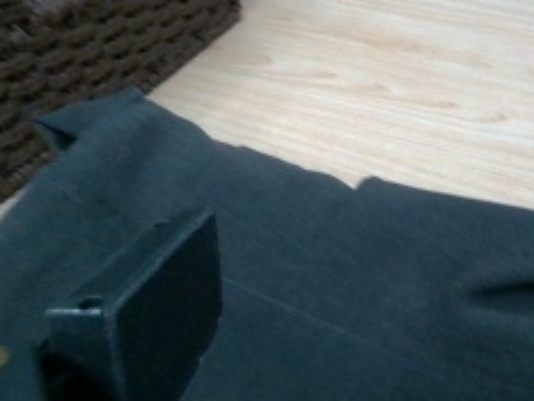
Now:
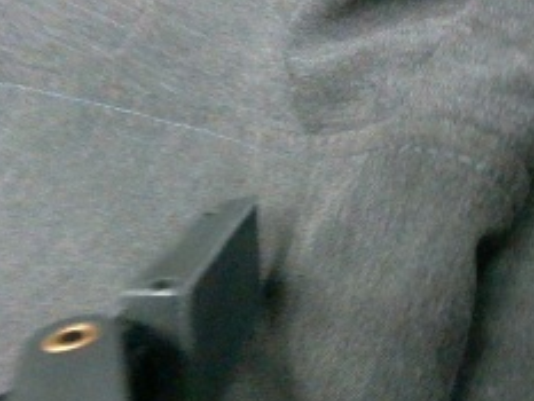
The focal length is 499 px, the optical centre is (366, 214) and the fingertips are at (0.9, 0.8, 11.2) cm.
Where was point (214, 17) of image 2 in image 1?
[366, 254]
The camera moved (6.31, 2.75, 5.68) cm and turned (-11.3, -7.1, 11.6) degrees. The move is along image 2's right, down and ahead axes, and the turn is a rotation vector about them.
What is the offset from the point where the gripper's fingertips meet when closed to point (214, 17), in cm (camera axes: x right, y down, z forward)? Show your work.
In image 1: (366, 254)
Lens distortion: small
Corrected for the turn = (366, 254) rotated by (11.3, 7.1, -11.6) degrees = (426, 149)
Parallax in x = 426 − 214 = 212 px
Pixels from centre = 426 − 366 = 60 px
Depth = (focal length × move right − pixels from centre × move ahead) / parallax = (499 × 6.31 − 60 × 5.68) / 212 = (3148.69 − 340.8) / 212 = 2807.89 / 212 = 13.2 cm
Right of the camera = (x − centre x) × depth / focal length = (214 − 366) × 13.2 / 499 = -4.0 cm
Down from the camera = (y − centre y) × depth / focal length = (17 − 214) × 13.2 / 499 = -5.2 cm
From the fingertips = (right, down, depth) − fingertips = (-4.0, -5.2, 13.2) − (0.9, 0.8, 11.2) = (-4.9, -6.0, 2.0) cm
Would the fingertips close on that exact spot? no
